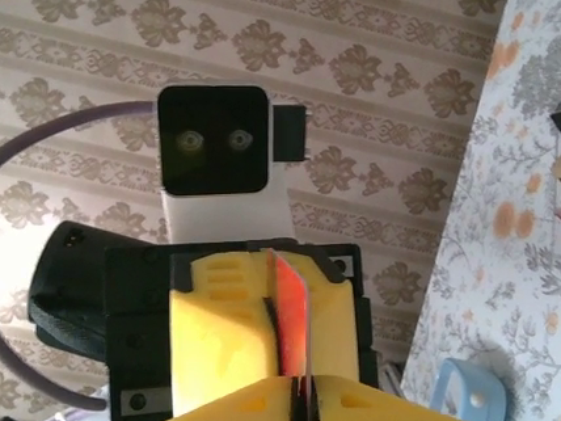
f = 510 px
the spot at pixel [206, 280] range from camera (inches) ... 5.9
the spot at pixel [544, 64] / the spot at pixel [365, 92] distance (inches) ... 9.8
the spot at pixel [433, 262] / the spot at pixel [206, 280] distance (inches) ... 25.5
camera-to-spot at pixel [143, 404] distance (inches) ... 7.6
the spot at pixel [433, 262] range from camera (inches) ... 29.4
